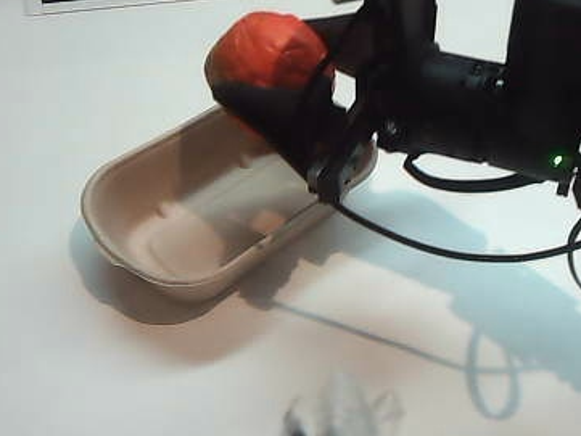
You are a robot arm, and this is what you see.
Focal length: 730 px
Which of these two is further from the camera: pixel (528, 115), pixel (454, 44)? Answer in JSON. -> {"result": "pixel (454, 44)"}
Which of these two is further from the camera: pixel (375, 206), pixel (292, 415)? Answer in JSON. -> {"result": "pixel (375, 206)"}
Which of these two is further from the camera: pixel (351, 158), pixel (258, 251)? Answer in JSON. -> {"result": "pixel (258, 251)"}
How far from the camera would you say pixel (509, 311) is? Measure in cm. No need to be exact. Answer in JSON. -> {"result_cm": 47}
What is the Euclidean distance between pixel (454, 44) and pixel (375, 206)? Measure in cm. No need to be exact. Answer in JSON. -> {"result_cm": 22}
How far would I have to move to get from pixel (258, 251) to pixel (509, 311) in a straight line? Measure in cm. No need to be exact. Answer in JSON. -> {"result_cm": 17}
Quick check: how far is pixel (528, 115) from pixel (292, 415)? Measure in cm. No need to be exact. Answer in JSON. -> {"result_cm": 21}
